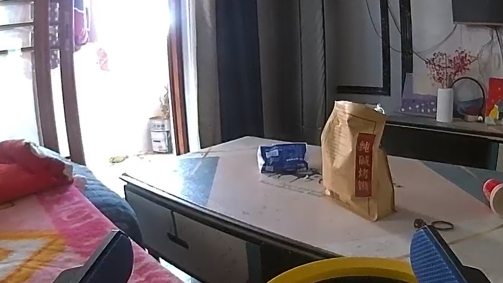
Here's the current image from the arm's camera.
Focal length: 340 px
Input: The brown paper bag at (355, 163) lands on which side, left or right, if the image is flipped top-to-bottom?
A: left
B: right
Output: B
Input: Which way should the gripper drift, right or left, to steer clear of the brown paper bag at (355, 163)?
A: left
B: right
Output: A
